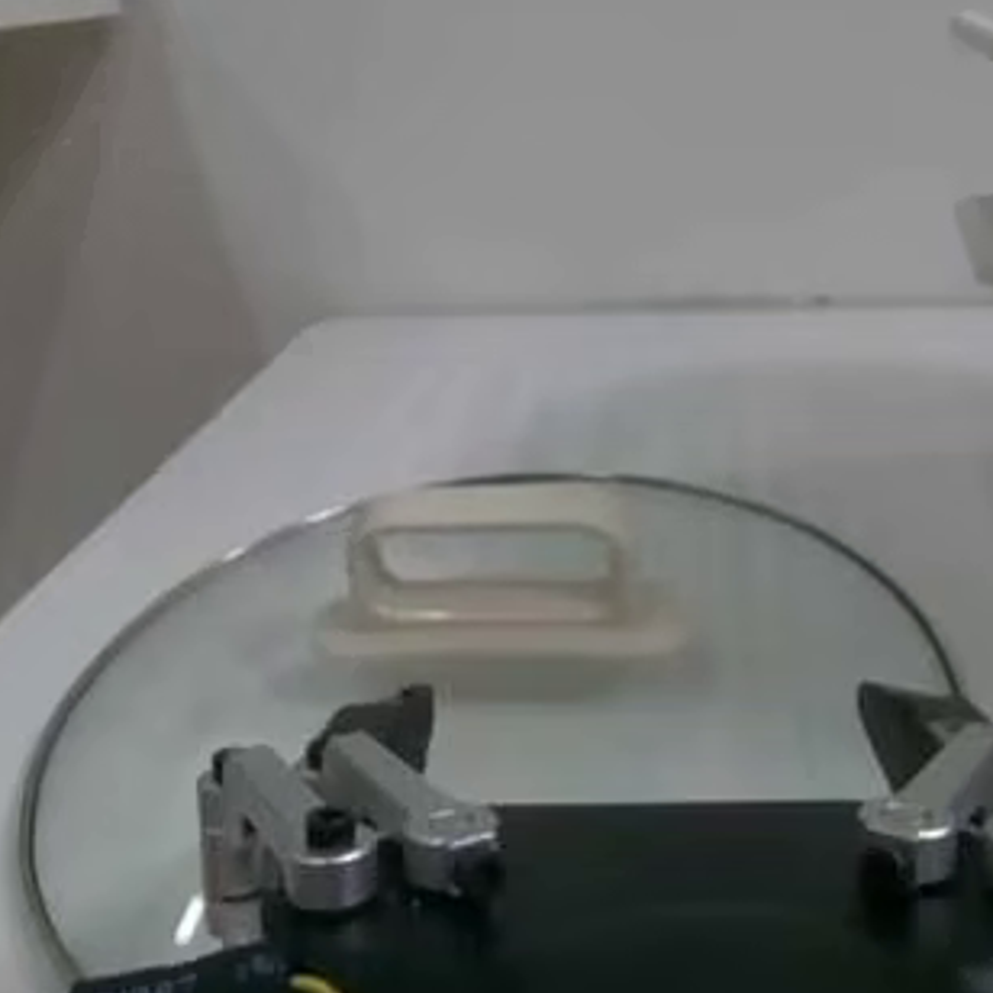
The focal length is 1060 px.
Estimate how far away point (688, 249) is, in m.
0.66
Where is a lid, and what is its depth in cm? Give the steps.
Pixel: (717, 620)
Edges: (26, 788), (892, 584)
Size in pixels = √((892 - 26)² + (788 - 584)²) = 890 px
Physical size ≈ 28.4 cm
Distance from the camera = focal length · physical size / size in pixels = 1060 · 28.4 / 890 = 33.8 cm
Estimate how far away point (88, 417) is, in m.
0.75
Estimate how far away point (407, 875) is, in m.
0.15
